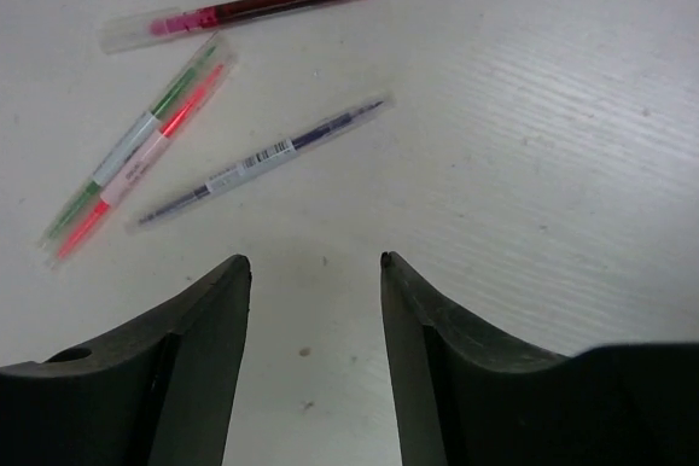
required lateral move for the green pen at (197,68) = left
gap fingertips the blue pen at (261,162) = 3.6 in
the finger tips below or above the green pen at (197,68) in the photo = below
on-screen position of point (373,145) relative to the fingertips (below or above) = above
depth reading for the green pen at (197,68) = 9.3 in
